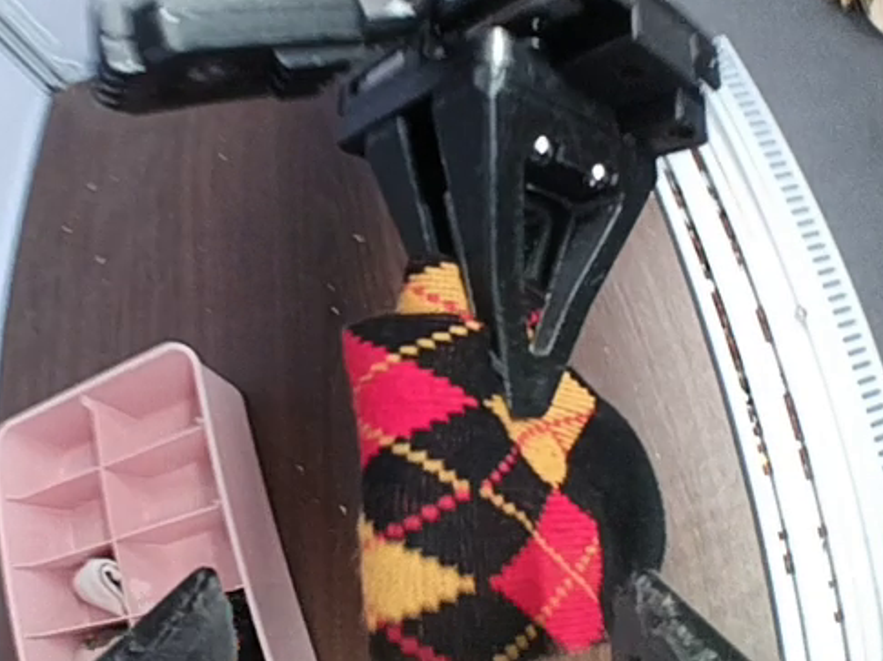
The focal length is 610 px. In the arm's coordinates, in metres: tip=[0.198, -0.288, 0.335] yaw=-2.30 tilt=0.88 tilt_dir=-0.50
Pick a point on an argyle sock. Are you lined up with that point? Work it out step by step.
Argyle sock: pixel (503, 525)
Where the gripper would land if lowered vertically: (441, 602)
Error right in the picture ~ 0.011 m
Error up in the picture ~ 0.015 m
Picture right, in the arm's axes = (cos(yaw), sin(yaw)) = (cos(-2.30), sin(-2.30)) = (-0.666, -0.746)
Picture up, in the arm's axes = (-sin(yaw), cos(yaw)) = (0.746, -0.666)
Move = error right * picture right + error up * picture up = 0.011 * (-0.666, -0.746) + 0.015 * (0.746, -0.666) = (0.004, -0.018) m
Goal = tip + move = (0.198, -0.288) + (0.004, -0.018) = (0.202, -0.306) m
Length of the move = sqrt(0.004**2 + (-0.018)**2) = 0.018 m
Lined up (within 0.02 m)? 0.018 < 0.02, so yes
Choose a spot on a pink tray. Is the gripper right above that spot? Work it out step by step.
Pink tray: pixel (131, 470)
Where the gripper would land if lowered vertically: (441, 602)
Error right in the picture ~ -0.320 m
Error up in the picture ~ 0.058 m
Picture right, in the arm's axes = (cos(yaw), sin(yaw)) = (cos(-2.30), sin(-2.30)) = (-0.666, -0.746)
Picture up, in the arm's axes = (-sin(yaw), cos(yaw)) = (0.746, -0.666)
Move = error right * picture right + error up * picture up = -0.320 * (-0.666, -0.746) + 0.058 * (0.746, -0.666) = (0.256, 0.200) m
Goal = tip + move = (0.198, -0.288) + (0.256, 0.200) = (0.454, -0.088) m
Length of the move = sqrt(0.256**2 + 0.200**2) = 0.325 m
Lined up (within 0.02 m)? 0.325 >= 0.02, so no
